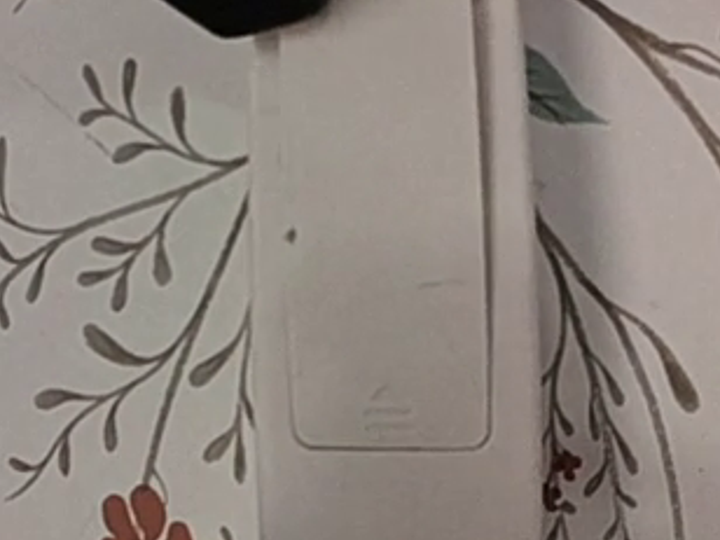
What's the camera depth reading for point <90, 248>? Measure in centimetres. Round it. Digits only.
13
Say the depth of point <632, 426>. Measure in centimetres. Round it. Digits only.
11
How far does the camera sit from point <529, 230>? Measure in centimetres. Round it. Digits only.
9
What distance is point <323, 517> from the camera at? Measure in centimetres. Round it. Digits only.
9
